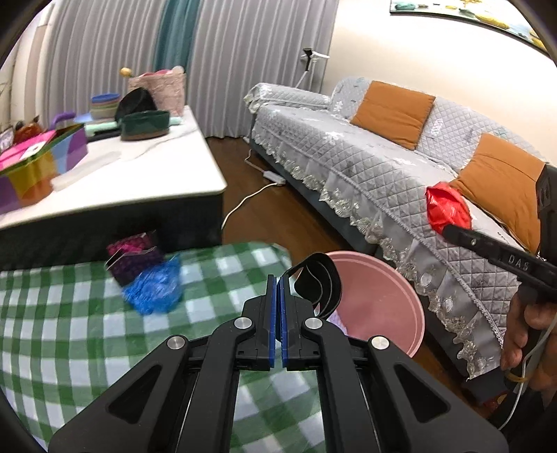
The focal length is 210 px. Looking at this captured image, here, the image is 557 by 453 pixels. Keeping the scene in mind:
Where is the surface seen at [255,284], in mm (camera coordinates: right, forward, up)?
(-31, 279, -76)

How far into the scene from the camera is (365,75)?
1390 millimetres

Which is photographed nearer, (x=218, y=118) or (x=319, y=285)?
(x=319, y=285)

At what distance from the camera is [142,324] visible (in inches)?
7.60

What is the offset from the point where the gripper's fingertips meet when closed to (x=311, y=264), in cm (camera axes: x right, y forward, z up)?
(2.4, 2.3, 0.8)

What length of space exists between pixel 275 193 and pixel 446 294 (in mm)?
962

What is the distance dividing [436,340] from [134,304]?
840 millimetres

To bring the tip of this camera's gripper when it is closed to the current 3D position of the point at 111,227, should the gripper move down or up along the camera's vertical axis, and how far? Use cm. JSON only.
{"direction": "up", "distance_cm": 3.5}

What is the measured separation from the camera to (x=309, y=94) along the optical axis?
1.544 m

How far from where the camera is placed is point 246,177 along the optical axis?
50.99 inches

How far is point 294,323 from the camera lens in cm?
8.4

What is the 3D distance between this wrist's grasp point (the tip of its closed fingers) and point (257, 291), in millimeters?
149

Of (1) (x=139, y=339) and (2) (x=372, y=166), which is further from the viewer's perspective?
(2) (x=372, y=166)

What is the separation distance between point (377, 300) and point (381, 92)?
4.412 feet

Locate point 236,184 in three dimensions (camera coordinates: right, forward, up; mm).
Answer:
(-243, 1205, 247)

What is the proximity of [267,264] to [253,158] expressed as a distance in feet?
4.625

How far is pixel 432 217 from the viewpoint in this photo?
0.593ft

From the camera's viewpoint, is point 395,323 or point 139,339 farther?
point 395,323

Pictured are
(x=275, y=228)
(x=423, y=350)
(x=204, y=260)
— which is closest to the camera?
(x=204, y=260)

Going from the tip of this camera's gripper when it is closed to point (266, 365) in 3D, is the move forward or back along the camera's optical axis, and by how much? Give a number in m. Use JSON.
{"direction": "back", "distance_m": 0.066}

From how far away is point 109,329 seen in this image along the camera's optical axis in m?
0.172

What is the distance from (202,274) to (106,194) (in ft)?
0.572

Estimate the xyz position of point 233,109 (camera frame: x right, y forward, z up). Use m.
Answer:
(-0.449, 1.854, 1.154)

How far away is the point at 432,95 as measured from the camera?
2.798ft

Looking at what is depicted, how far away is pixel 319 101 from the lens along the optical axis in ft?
5.264

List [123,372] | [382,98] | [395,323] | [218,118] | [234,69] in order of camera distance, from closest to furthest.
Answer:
1. [123,372]
2. [395,323]
3. [382,98]
4. [234,69]
5. [218,118]

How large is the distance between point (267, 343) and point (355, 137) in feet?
3.132
